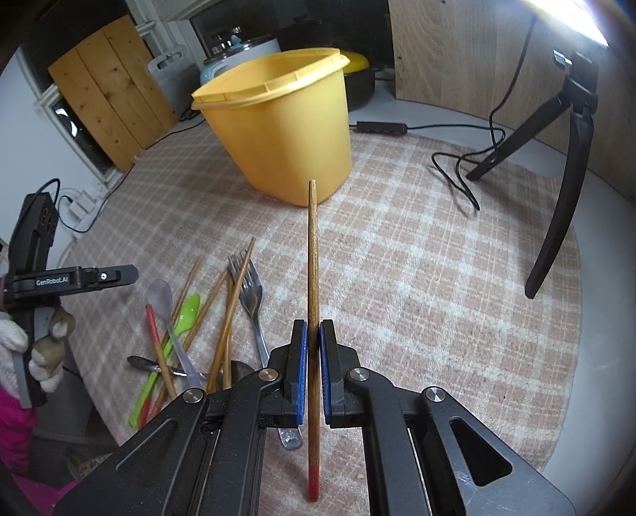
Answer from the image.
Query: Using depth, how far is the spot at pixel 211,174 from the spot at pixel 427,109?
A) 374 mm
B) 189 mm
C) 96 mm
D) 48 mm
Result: A
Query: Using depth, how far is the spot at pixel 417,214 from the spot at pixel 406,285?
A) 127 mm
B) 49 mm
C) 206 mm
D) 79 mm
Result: D
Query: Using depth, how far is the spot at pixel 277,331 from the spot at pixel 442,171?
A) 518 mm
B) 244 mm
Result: B
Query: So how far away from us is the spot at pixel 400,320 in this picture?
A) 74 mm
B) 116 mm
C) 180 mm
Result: C
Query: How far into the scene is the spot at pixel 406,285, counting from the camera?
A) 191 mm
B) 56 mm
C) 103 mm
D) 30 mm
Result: A
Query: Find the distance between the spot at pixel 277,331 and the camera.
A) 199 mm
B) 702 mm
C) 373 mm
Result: A
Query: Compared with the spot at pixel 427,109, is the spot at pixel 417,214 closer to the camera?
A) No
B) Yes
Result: B
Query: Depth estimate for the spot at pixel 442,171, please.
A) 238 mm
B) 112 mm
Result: A
